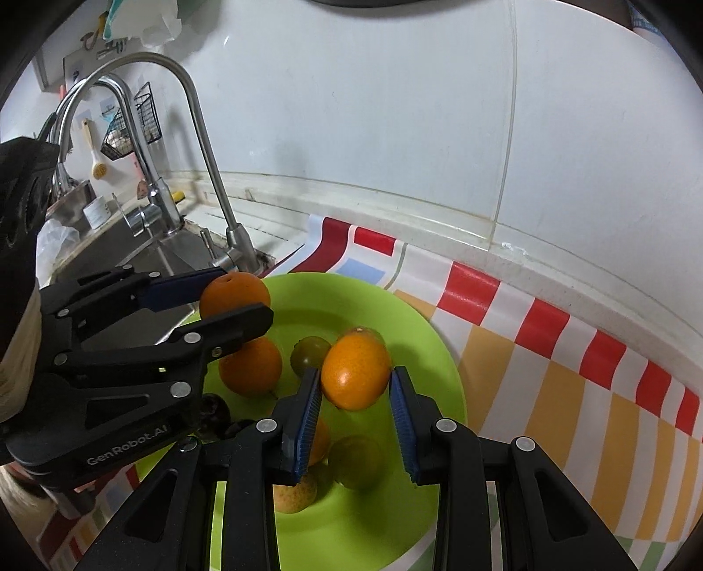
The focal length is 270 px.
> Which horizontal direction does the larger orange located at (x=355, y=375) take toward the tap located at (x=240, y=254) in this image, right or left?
Left.
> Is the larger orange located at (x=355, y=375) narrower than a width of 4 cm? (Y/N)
Y.
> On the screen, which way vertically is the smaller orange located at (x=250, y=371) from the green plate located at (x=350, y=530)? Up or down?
Up.
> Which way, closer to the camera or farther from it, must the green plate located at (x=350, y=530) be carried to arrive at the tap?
Farther.
